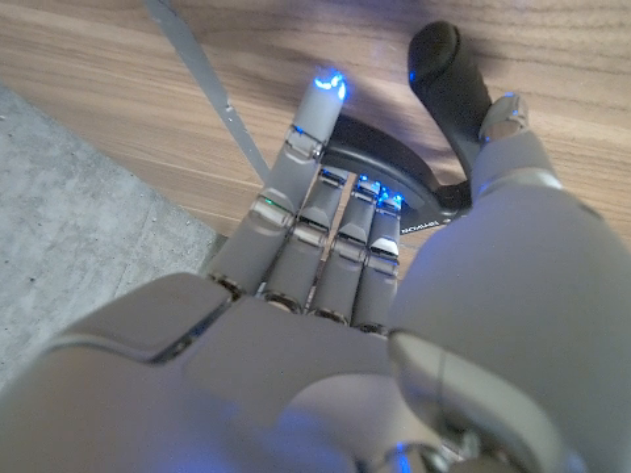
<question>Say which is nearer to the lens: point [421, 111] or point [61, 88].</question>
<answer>The closer one is point [421, 111].</answer>
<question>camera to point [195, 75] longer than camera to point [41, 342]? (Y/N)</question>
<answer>N</answer>
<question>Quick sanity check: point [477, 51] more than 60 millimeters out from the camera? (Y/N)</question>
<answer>Y</answer>
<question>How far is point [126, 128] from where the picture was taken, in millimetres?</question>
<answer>Approximately 303 millimeters.</answer>
